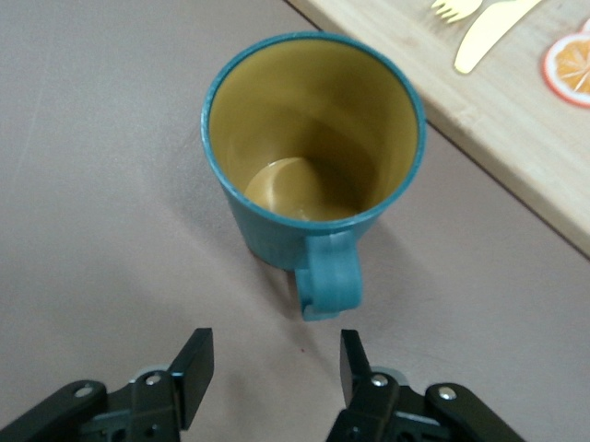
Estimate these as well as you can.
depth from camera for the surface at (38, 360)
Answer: 186 millimeters
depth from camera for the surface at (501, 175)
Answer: 226 millimeters
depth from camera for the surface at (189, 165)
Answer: 226 millimeters
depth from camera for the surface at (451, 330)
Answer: 199 millimeters
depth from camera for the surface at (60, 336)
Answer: 190 millimeters
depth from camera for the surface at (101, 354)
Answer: 188 millimeters
